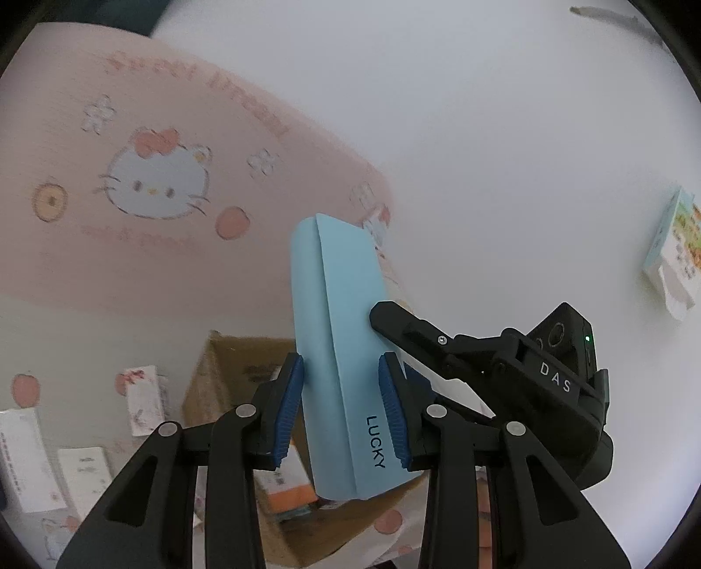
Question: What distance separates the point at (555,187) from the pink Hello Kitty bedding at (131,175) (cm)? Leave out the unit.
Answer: 79.8

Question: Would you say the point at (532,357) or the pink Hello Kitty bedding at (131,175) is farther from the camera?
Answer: pink Hello Kitty bedding at (131,175)

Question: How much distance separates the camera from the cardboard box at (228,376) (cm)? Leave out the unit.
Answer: 28.6

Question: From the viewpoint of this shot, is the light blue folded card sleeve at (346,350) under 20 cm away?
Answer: yes

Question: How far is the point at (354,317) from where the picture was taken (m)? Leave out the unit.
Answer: 0.135

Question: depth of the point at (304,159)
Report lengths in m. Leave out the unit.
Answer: 0.456

